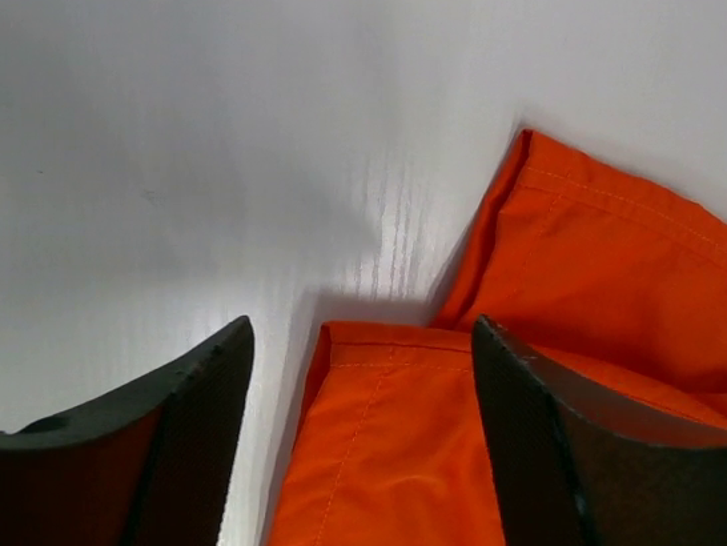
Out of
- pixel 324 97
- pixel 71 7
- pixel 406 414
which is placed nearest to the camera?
pixel 71 7

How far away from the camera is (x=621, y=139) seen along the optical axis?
202mm

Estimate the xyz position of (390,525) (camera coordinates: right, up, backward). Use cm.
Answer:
(1.2, -11.0, -22.5)

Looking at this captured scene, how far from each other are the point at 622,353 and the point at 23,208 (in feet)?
0.808

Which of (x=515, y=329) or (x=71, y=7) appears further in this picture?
(x=515, y=329)

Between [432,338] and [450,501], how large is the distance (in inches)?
3.39

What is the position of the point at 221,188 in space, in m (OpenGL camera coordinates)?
(-0.043, 0.026, -0.154)

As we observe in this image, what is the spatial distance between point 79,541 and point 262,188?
11.3 centimetres

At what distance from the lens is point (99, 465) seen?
0.206ft

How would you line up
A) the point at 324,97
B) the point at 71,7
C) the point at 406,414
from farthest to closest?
the point at 406,414 → the point at 324,97 → the point at 71,7

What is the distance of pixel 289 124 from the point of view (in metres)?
0.154

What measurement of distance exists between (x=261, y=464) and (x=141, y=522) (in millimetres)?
127

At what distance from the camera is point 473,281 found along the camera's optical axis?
20.2 cm

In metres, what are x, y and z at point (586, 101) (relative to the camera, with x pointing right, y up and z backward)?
(0.084, 0.065, -0.189)

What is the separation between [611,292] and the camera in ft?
0.746

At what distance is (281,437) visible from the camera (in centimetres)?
19.6

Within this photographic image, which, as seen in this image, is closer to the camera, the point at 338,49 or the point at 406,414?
the point at 338,49

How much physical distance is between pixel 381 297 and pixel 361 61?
8.2 centimetres

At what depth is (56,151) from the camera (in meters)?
0.136

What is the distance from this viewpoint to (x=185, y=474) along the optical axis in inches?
3.62

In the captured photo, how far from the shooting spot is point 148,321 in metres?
0.161

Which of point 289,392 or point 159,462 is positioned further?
point 289,392
